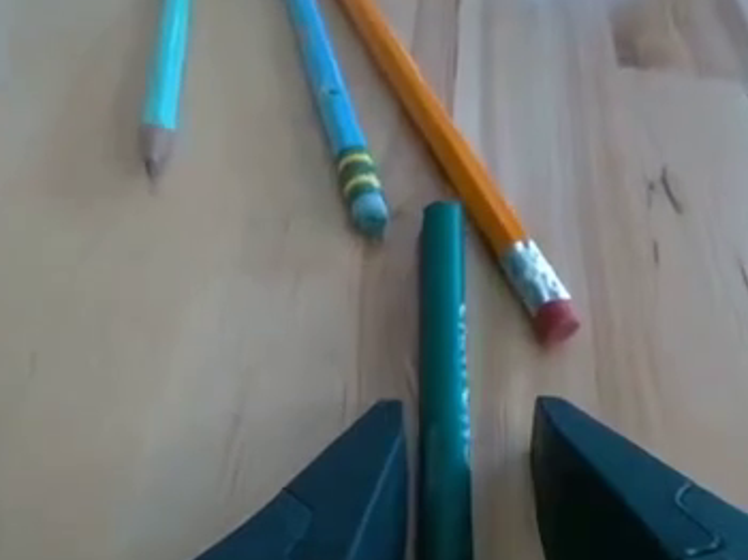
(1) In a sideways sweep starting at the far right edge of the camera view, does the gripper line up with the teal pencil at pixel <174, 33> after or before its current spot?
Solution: after
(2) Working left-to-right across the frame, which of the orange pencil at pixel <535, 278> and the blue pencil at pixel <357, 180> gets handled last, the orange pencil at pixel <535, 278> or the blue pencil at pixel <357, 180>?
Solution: the orange pencil
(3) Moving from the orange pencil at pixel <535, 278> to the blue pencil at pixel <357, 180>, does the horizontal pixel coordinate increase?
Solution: no
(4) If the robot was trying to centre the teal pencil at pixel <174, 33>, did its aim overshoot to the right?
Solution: yes
